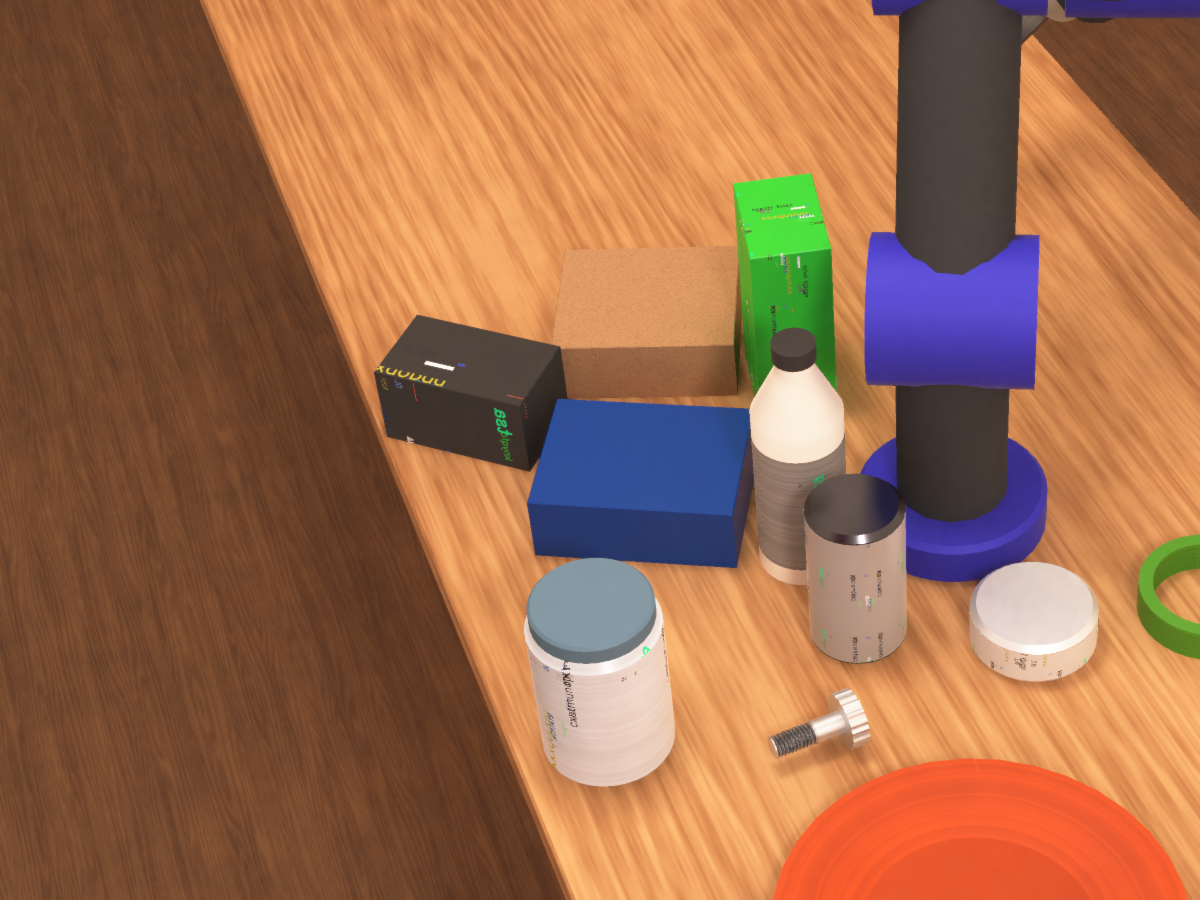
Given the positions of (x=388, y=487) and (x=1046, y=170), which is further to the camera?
(x=388, y=487)

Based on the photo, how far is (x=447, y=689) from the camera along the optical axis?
2.533 m

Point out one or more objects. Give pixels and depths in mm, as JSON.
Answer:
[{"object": "box", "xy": [470, 391], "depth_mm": 1781}, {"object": "can", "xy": [1033, 621], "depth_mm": 1606}]

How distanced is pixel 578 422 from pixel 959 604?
30.7cm

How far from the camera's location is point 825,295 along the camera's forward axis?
5.699ft

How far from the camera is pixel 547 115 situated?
7.054 feet

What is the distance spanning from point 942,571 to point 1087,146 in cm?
52.8

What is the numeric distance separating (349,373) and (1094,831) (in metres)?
1.582

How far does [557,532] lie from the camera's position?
1.724 metres

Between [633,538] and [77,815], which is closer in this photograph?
[633,538]

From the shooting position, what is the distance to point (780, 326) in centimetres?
175.3

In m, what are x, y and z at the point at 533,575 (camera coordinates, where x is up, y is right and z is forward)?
(-0.090, -0.047, 1.731)

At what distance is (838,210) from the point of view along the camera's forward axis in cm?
200.9

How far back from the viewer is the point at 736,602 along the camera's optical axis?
5.552ft

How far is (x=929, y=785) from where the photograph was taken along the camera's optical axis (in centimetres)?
153.9

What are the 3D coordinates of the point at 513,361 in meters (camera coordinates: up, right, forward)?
(0.066, -0.064, 1.802)

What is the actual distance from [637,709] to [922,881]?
206 mm

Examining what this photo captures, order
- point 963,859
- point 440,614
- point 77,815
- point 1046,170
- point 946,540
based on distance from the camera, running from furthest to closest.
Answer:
point 440,614 > point 77,815 > point 1046,170 > point 946,540 > point 963,859
